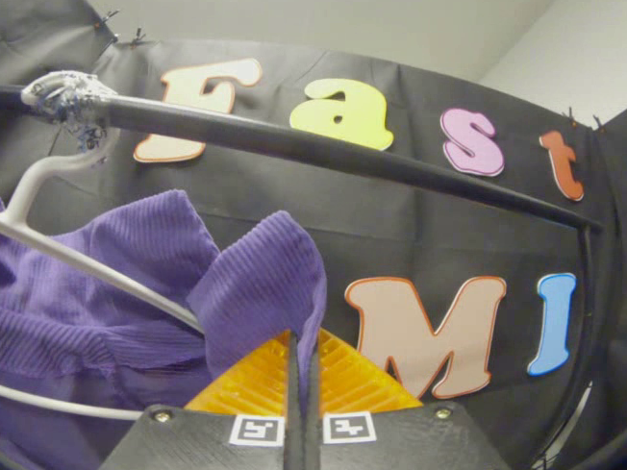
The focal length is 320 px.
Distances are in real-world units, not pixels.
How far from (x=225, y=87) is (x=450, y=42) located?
186.9 cm

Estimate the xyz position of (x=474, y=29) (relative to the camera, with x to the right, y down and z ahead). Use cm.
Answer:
(113.7, -153.1, 141.8)

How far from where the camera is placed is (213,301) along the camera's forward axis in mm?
153

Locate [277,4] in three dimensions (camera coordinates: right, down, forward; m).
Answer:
(-0.191, -1.464, 1.257)

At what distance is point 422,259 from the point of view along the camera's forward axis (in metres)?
0.55

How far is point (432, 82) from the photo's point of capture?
76.4 centimetres

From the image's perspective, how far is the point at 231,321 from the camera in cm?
15.1

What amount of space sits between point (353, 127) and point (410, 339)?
505 mm

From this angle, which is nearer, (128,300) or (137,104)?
(137,104)

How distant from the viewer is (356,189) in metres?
0.58

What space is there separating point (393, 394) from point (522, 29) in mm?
2577

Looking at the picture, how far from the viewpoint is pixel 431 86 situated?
756 mm

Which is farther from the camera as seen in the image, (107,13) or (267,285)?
(107,13)

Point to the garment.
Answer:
(67, 300)

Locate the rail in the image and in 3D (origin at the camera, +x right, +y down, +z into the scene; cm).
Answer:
(308, 141), at (-0.2, -5.3, 14.8)

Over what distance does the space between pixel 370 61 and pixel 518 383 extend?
1.03 m

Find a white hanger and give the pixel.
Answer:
(67, 257)

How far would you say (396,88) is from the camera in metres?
0.73

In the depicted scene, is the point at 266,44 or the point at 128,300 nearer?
the point at 128,300

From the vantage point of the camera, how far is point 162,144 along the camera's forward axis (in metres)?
0.56
